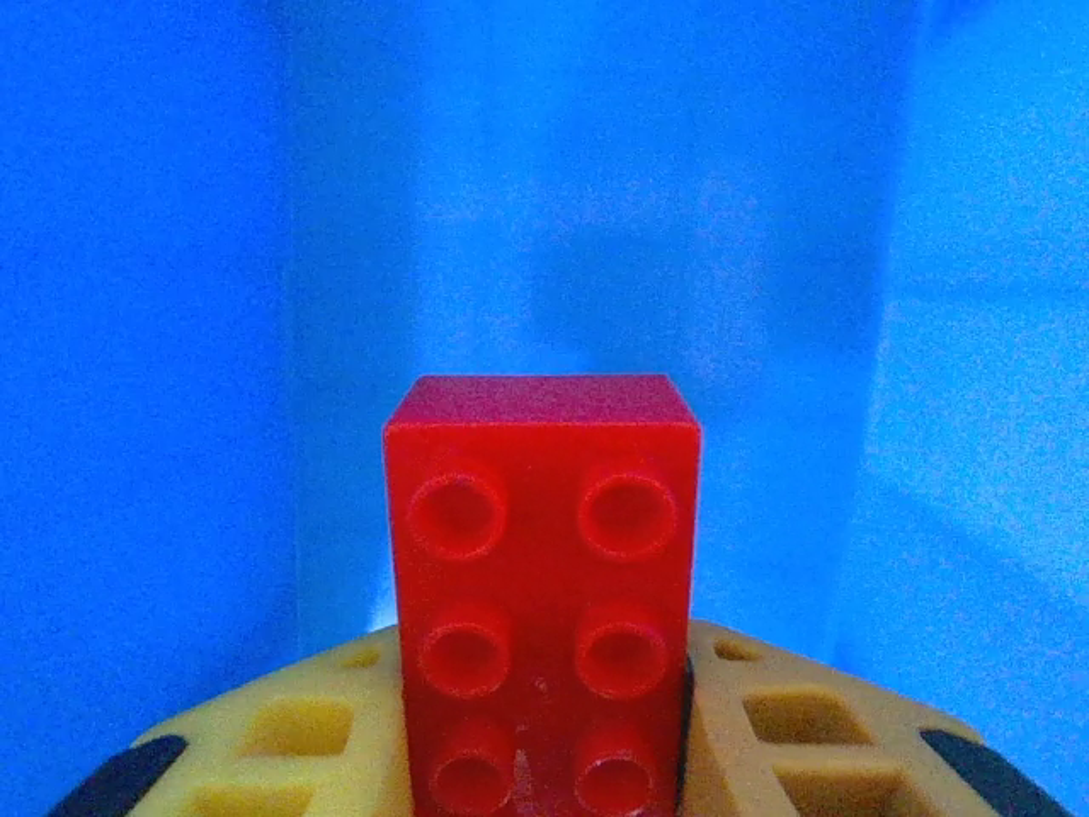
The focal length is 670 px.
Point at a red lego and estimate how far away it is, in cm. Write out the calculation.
Position in the image: (541, 492)
Endpoints: (399, 596), (688, 596)
Apparent size = 688 − 399 = 289 px
Real size ≈ 3.0 cm
Distance = focal length × real size / apparent size = 670 × 3.0 / 289 = 7.0 cm
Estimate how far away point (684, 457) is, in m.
0.065
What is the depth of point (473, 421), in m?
0.065
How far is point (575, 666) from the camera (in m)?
0.068
